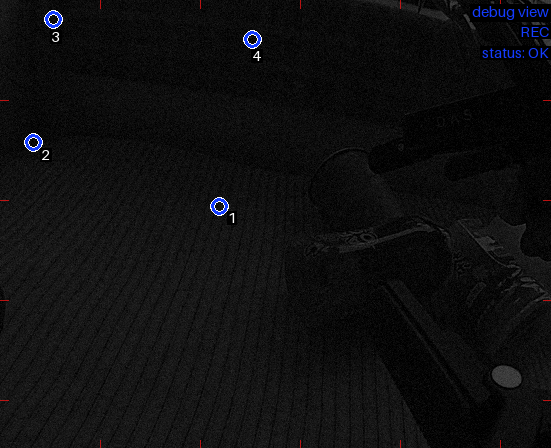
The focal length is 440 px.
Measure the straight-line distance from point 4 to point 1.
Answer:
approx. 182 mm
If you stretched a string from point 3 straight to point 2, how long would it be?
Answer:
approx. 166 mm
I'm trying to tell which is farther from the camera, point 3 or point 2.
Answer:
point 2
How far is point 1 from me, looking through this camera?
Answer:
approx. 454 mm
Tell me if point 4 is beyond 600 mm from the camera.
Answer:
no
